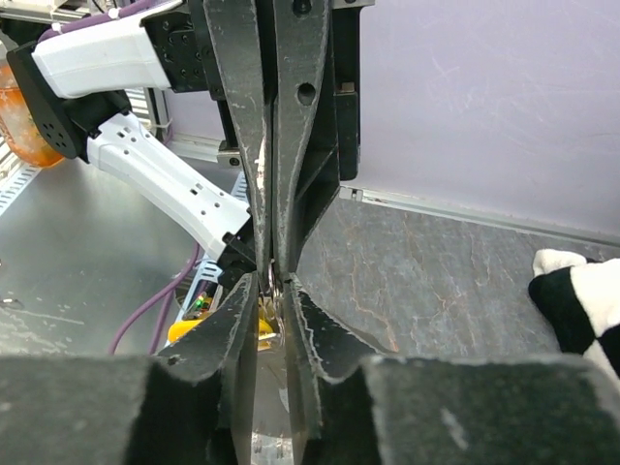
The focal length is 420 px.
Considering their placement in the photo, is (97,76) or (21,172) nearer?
(97,76)

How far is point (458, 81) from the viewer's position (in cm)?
62.2

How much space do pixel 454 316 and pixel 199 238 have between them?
1.184ft

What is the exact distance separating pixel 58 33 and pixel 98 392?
44.8cm

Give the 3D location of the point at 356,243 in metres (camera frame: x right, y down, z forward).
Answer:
(0.069, 0.017, 0.655)

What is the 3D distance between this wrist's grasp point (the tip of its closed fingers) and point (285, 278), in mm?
19

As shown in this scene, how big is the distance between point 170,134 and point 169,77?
497 mm

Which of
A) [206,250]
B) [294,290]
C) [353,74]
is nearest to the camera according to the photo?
[294,290]

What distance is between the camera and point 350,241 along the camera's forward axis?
2.152 ft

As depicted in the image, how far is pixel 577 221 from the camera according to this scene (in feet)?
2.532

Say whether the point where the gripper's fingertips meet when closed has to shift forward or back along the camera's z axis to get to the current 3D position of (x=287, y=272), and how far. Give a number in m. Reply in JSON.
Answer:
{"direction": "forward", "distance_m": 0.019}

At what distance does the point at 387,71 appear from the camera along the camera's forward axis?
627 mm

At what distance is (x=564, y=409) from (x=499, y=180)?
2.528 feet

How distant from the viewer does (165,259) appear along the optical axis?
59.8 cm

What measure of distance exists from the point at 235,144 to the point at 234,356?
0.169 m

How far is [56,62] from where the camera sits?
14.58 inches

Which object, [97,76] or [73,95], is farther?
[73,95]

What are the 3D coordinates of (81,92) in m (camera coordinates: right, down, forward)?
(-0.224, -0.138, 0.392)

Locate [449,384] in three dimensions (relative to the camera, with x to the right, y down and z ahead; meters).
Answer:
(0.011, 0.012, 0.033)

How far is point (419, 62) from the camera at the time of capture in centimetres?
61.0

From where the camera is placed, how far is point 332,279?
60.8 cm

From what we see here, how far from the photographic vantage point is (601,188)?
0.713 metres

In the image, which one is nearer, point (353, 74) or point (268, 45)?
point (268, 45)

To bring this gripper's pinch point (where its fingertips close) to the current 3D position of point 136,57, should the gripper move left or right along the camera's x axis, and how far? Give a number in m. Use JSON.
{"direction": "left", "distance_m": 0.122}

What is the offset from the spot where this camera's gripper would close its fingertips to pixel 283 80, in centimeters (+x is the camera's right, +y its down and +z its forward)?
(0.3, -7.9, 2.1)

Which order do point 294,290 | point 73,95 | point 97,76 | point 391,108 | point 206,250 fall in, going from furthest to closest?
1. point 391,108
2. point 206,250
3. point 73,95
4. point 97,76
5. point 294,290

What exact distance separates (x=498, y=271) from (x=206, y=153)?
52.1 centimetres
